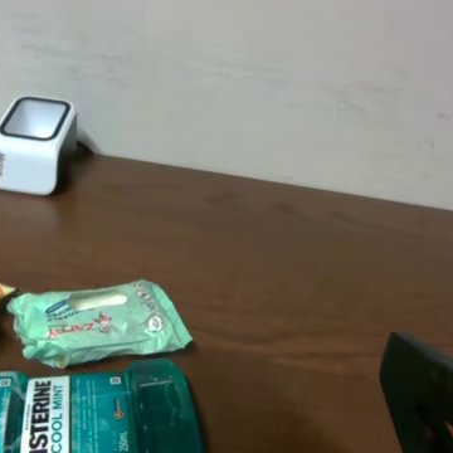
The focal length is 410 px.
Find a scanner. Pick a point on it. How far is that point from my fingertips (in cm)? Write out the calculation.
Where the fingertips would meet: pixel (167, 374), depth ≈ 9.5 cm
Scanner: pixel (32, 144), depth ≈ 46.1 cm
Ahead = object depth - fingertip depth = 46.1 - 9.5 = 36.6 cm
Right of the fingertips ≈ -15.4 cm
Down from the fingertips ≈ -12.6 cm
Distance = √(ahead² + right² + down²) = √(36.6² + (-15.4)² + (-12.6)²) = 41.7 cm
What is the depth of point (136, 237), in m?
0.433
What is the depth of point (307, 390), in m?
0.289
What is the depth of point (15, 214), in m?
0.446
